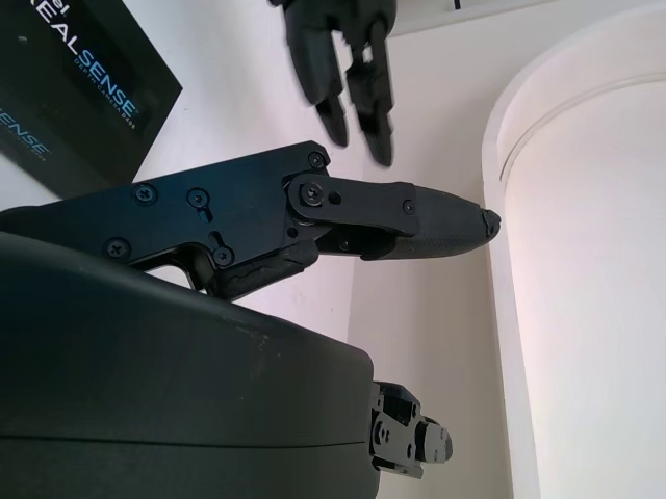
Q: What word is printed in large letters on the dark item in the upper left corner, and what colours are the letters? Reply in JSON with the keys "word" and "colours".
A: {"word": "REALSENSE", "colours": ["white", "blue"]}
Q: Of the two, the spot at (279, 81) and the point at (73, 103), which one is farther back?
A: spot at (279, 81)
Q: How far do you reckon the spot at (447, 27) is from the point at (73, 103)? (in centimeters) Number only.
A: 139.9
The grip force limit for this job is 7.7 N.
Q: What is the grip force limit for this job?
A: The grip force limit is 7.7 N.
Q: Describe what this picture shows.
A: A close view of a black mechanical hand with jointed fingers and visible screws, held over a pale surface beside a white curved-edged object.
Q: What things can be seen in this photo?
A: There are black robot hand parts, a dark box-like item with printed lettering, and a white round-cornered object on a pale surface.
